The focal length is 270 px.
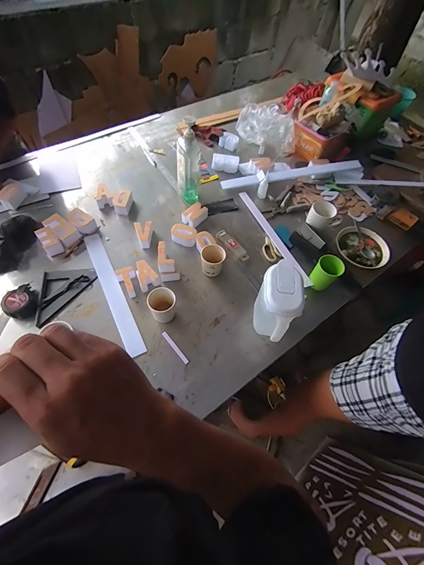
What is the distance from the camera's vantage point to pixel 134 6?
4.844 ft

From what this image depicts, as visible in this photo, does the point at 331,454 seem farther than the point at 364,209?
Yes

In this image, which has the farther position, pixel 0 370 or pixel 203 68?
pixel 203 68

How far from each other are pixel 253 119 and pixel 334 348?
4.256ft

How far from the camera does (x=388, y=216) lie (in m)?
1.034

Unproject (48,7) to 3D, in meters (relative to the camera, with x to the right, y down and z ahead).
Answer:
(-0.791, -1.335, 1.303)

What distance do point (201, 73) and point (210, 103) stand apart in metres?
0.824

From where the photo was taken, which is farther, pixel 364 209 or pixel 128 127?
pixel 128 127

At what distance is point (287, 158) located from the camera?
1.232m

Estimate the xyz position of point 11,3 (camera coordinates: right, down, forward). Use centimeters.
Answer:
(-93.4, -130.0, 125.0)

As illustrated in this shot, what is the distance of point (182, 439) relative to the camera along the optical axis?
0.757ft

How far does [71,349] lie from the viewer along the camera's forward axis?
0.667 feet

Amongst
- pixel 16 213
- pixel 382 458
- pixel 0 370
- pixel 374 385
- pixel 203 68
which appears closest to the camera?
pixel 0 370

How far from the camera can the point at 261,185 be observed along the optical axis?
1.045 meters

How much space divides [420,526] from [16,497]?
3.488 ft

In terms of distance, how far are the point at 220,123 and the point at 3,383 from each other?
1442 mm

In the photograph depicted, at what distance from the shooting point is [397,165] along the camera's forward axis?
1.188 m

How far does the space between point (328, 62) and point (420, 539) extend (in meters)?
2.853

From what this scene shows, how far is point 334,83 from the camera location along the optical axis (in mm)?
1211

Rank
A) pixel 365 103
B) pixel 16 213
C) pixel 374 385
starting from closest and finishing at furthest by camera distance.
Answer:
pixel 374 385 < pixel 16 213 < pixel 365 103

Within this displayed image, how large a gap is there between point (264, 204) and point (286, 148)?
0.329 m

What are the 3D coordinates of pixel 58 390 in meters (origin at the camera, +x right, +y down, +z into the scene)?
(-0.104, 0.074, 0.183)

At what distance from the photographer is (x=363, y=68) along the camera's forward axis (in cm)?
117.1
